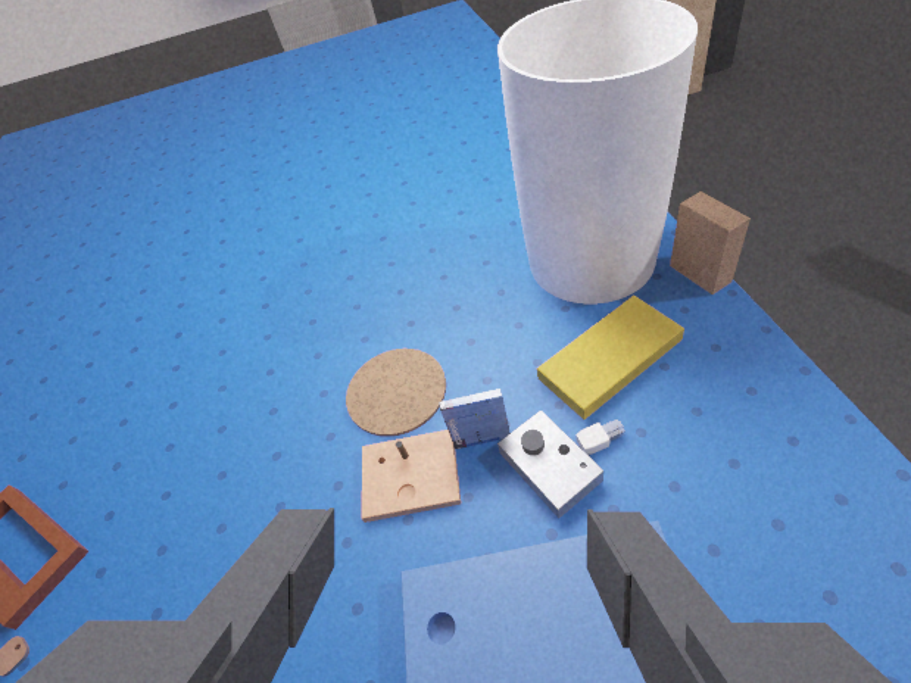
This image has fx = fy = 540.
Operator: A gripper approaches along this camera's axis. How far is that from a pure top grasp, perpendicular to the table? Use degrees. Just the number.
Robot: 40
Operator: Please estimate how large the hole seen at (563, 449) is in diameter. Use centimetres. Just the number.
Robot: 0.9
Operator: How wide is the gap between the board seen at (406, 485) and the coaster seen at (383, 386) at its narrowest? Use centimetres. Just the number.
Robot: 0.8
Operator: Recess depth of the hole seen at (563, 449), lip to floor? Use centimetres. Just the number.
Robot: 0.9
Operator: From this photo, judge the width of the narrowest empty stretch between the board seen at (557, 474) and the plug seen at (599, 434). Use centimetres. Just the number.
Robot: 0.4
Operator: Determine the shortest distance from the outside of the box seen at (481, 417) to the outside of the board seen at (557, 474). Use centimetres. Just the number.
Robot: 0.5
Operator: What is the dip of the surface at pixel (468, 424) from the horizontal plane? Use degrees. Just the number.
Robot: 90
